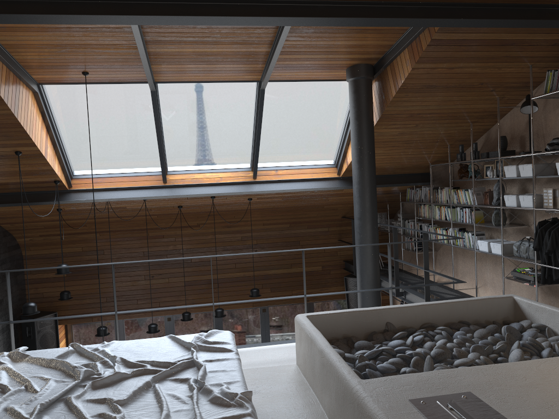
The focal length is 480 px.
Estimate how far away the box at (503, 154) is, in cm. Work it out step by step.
Edge pixels: (489, 154), (515, 152)
Actual size ≈ 32.1 cm
Apparent size = √((515 - 489)² + (154 - 152)²) = 26 px
Distance from the camera = focal length · actual size / apparent size = 480 · 32.1 / 26 = 592.6 cm
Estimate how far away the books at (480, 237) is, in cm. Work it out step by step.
Edge pixels: (477, 231), (478, 248)
Actual size ≈ 23.1 cm
Apparent size = √((478 - 477)² + (248 - 231)²) = 17 px
Distance from the camera = focal length · actual size / apparent size = 480 · 23.1 / 17 = 652.2 cm
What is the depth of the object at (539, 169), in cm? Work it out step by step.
Edge pixels: (519, 170), (556, 169)
Actual size ≈ 39.8 cm
Apparent size = √((556 - 519)² + (170 - 169)²) = 37 px
Distance from the camera = focal length · actual size / apparent size = 480 · 39.8 / 37 = 516.3 cm
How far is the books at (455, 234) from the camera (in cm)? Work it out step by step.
Edge pixels: (455, 227), (455, 245)
Actual size ≈ 25.5 cm
Apparent size = 245 - 227 = 18 px
Distance from the camera = focal length · actual size / apparent size = 480 · 25.5 / 18 = 680.0 cm
